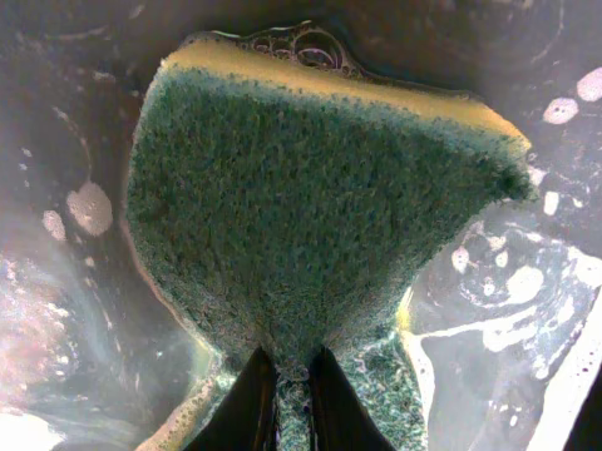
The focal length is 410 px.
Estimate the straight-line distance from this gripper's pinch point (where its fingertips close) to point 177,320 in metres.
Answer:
0.029

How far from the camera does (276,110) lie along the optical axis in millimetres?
73

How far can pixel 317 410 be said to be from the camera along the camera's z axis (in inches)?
2.82

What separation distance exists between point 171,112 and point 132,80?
0.013 metres

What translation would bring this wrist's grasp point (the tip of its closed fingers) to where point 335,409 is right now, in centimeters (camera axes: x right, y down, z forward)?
(0.9, -0.5, -3.0)

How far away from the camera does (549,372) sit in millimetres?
116

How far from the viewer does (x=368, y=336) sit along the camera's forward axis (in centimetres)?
9.4

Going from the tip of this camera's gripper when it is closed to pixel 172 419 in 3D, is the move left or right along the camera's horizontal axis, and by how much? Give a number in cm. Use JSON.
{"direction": "left", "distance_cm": 3.0}

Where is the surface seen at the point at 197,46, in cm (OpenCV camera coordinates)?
(-2.0, -3.5, 7.9)

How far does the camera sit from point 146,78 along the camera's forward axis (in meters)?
0.080

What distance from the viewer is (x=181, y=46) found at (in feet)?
0.262

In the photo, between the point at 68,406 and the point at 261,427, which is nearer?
the point at 261,427

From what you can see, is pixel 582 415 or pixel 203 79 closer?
pixel 203 79

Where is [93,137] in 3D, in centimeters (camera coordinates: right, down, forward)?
(-4.3, -1.8, 8.2)

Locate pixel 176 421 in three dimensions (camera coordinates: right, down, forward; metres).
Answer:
(-0.032, 0.050, 0.103)

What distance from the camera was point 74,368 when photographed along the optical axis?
0.321ft

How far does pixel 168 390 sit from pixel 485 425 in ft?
0.300

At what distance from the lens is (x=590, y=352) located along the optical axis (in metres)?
0.115

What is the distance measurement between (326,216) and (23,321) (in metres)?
0.075

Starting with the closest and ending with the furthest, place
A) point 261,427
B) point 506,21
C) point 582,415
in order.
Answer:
1. point 261,427
2. point 506,21
3. point 582,415

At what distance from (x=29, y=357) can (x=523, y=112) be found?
5.08 inches

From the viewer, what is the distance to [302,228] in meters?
0.079

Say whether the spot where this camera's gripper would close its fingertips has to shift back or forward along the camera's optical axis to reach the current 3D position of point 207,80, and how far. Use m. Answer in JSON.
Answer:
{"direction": "back", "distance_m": 0.023}

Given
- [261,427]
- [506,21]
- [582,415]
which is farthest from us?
[582,415]

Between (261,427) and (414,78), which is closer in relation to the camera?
(261,427)

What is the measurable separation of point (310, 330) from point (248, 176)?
0.034 metres
